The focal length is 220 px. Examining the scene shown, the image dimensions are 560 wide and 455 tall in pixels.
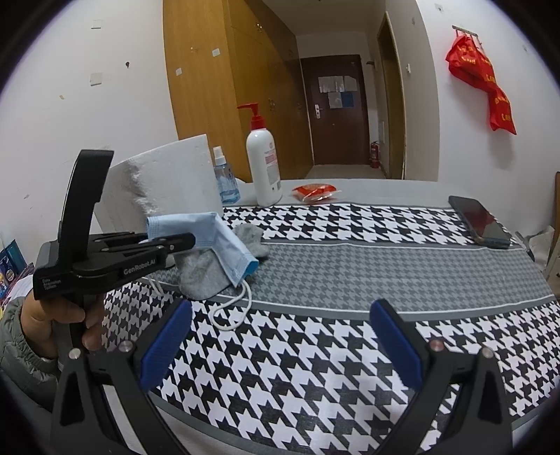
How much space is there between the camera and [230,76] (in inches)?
44.05

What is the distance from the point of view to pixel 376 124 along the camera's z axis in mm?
3018

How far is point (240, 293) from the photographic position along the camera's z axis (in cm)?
22.0

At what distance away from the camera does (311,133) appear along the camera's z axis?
3465 mm

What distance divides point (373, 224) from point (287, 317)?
0.640 feet

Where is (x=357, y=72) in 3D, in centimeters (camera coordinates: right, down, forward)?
(128.0, -277.3, 260.7)

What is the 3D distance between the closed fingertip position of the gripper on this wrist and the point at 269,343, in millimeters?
60

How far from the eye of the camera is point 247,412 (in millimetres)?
110

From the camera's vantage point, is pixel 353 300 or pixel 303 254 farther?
pixel 303 254

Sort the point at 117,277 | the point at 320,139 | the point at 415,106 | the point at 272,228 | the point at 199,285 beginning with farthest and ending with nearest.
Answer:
the point at 320,139 > the point at 415,106 > the point at 272,228 > the point at 199,285 > the point at 117,277

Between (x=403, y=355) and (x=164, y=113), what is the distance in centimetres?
184.6

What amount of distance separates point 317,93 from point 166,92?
2.716 metres

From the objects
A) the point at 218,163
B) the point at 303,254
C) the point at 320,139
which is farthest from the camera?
the point at 320,139

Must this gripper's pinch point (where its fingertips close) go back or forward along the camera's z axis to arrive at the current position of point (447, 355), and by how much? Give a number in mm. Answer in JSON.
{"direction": "back", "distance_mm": 76}

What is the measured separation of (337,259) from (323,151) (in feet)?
12.346

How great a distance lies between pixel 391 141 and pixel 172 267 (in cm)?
277.2

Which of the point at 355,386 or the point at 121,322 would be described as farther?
the point at 121,322

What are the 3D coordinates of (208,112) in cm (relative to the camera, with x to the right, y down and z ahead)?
(-52.5, -91.8, 130.6)

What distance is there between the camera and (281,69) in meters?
1.977

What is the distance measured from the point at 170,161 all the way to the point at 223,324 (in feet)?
0.734

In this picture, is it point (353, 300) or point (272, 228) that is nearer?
point (353, 300)

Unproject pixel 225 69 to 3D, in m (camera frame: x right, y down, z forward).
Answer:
(-0.372, -1.152, 1.094)

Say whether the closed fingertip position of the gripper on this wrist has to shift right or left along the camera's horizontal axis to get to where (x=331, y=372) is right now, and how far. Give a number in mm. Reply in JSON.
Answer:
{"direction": "right", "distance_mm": 36}

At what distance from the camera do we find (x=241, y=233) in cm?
28.2

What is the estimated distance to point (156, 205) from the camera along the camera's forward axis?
24.1 centimetres

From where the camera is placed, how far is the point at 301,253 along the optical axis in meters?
0.263

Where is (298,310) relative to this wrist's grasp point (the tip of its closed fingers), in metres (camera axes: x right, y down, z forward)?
(0.015, 0.030, 0.059)
